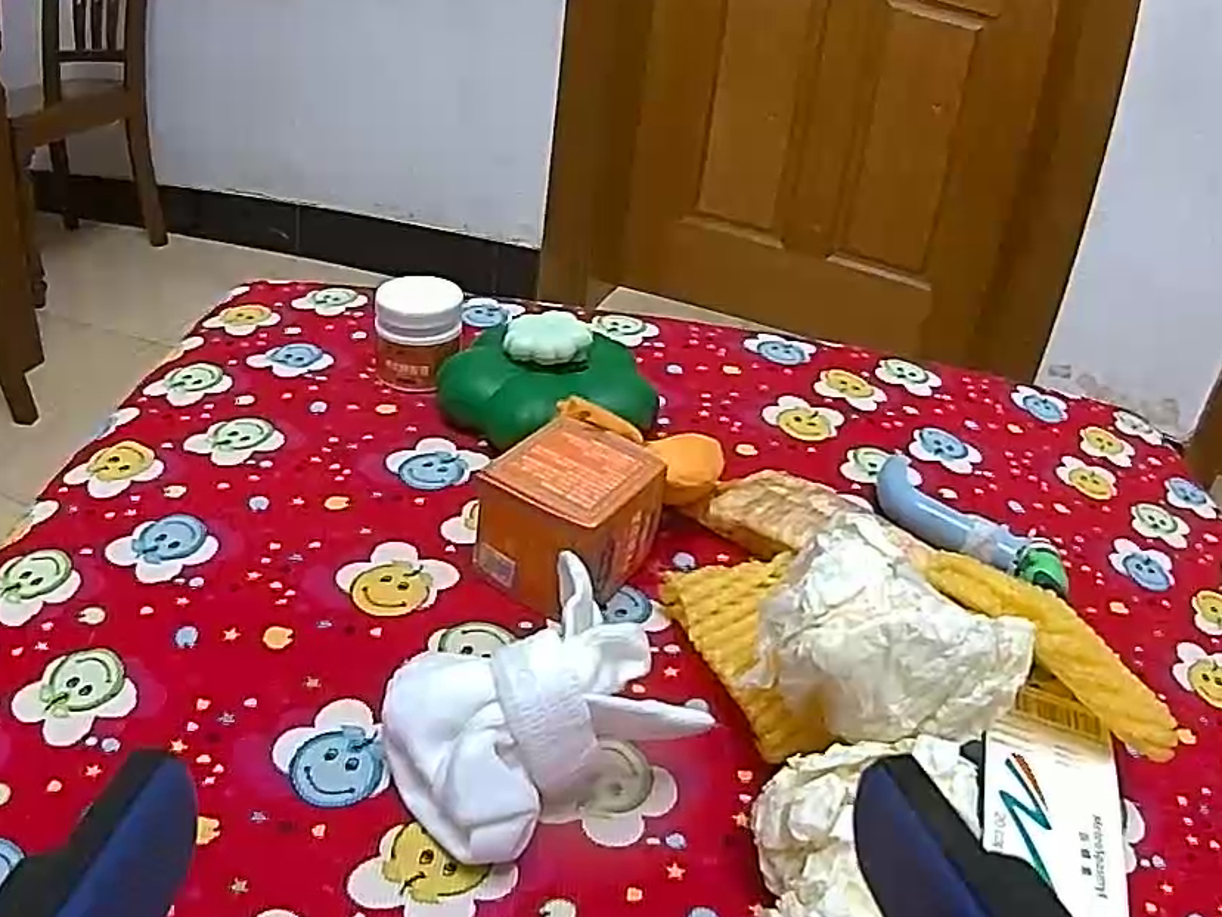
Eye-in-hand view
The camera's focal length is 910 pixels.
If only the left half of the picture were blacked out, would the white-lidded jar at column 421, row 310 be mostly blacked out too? Yes.
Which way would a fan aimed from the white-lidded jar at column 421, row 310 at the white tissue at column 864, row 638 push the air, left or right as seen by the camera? Right.
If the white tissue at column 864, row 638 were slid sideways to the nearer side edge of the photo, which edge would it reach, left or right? Right.
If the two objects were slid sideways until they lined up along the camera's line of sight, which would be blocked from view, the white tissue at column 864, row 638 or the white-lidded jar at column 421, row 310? The white-lidded jar.
